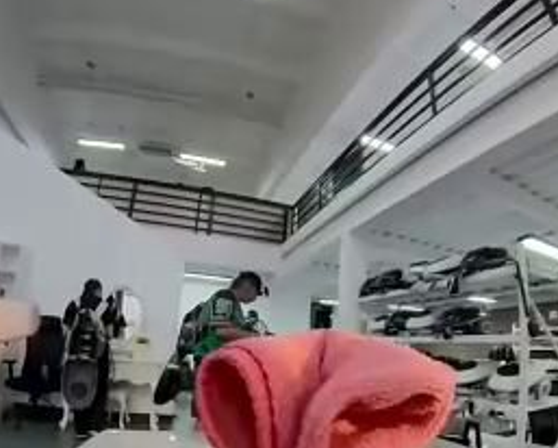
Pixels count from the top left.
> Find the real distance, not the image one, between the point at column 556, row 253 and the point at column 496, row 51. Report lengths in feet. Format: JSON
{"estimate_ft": 8.0}
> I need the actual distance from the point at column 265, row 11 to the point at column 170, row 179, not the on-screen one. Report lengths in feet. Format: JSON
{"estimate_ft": 18.2}
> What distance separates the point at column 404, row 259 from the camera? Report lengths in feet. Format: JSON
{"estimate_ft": 14.4}
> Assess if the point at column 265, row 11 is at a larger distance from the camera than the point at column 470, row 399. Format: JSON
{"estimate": true}
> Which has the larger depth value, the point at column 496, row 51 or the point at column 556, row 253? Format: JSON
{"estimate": "point at column 556, row 253"}
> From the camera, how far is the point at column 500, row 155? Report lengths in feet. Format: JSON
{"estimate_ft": 6.5}
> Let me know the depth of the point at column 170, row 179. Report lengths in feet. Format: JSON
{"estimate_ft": 30.4}
